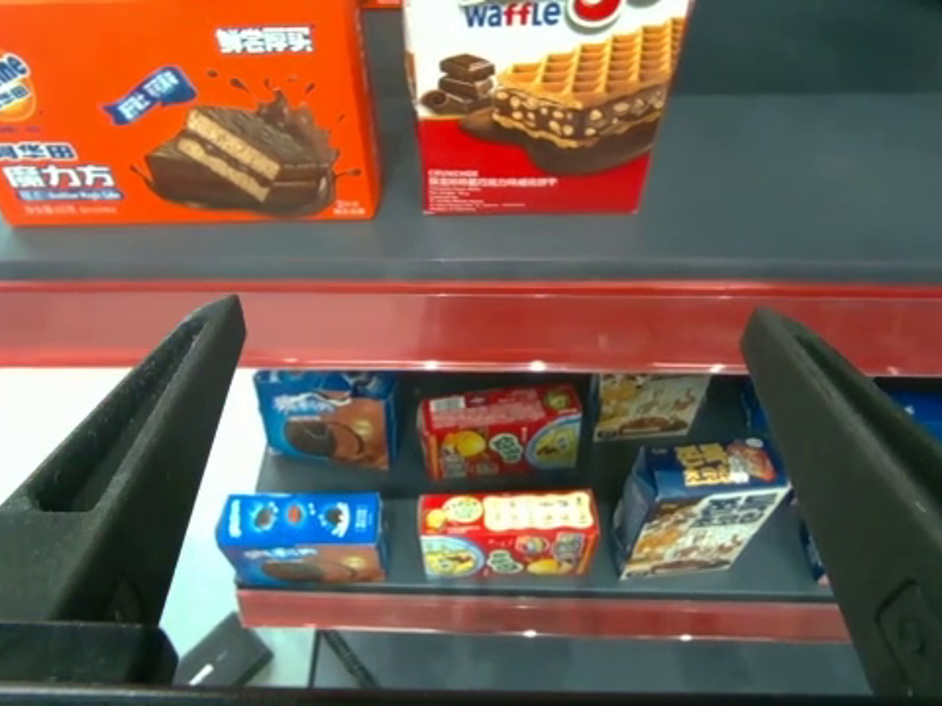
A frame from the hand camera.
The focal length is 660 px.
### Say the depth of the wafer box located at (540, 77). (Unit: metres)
About 0.236 metres.

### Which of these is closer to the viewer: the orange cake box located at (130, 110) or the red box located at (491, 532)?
The orange cake box.

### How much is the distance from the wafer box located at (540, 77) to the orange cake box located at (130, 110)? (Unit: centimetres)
About 15.5 centimetres.

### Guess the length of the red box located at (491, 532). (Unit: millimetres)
About 141 millimetres.

